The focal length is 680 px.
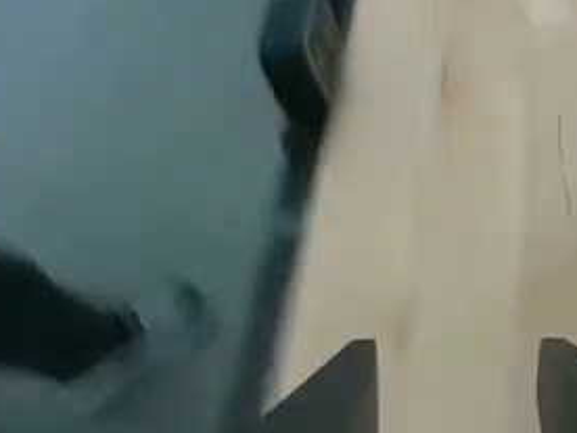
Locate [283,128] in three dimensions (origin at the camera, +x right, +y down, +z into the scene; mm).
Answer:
(-1, -46, 370)

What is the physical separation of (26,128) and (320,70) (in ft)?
5.02

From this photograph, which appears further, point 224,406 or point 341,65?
point 341,65

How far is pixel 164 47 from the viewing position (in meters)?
1.76

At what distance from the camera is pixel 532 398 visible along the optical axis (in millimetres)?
260

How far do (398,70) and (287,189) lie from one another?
0.305ft

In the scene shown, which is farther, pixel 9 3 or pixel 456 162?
pixel 9 3

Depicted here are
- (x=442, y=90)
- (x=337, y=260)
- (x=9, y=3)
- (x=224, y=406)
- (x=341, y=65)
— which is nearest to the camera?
(x=224, y=406)

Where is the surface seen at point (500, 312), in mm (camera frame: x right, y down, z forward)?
(92, 42, 282)

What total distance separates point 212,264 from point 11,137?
5.041 feet

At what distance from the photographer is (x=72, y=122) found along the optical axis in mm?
1708

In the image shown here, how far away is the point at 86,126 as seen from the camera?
1.69m

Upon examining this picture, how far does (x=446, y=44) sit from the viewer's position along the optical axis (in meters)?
0.37

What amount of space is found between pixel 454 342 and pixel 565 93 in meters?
0.15

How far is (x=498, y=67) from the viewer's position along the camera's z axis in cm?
35.4

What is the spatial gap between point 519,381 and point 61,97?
1666 millimetres

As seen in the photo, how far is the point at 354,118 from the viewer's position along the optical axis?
363 millimetres

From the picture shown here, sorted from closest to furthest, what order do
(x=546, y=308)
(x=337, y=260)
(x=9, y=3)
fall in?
(x=546, y=308) < (x=337, y=260) < (x=9, y=3)

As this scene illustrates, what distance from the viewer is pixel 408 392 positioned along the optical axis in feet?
0.91

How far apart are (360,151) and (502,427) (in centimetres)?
15.7

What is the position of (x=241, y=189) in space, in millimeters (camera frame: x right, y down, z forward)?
(-22, -14, 359)

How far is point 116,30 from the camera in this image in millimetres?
1845

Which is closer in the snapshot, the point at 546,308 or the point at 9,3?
the point at 546,308
